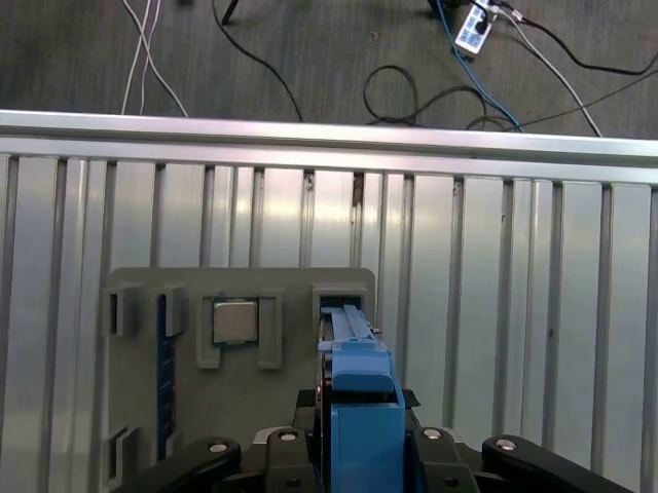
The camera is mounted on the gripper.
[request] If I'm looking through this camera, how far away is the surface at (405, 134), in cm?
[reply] 32.5
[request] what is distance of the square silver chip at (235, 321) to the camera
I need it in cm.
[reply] 30.5
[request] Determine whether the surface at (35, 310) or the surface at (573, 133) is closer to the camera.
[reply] surface at (35, 310)
